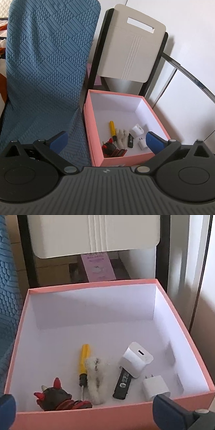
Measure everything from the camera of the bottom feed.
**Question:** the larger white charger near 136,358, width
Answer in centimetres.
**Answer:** Around 4.7 centimetres across.

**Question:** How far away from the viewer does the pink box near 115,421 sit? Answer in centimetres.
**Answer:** Depth: 33.9 centimetres.

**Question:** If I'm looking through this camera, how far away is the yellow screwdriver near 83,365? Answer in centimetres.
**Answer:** Its depth is about 51.2 centimetres.

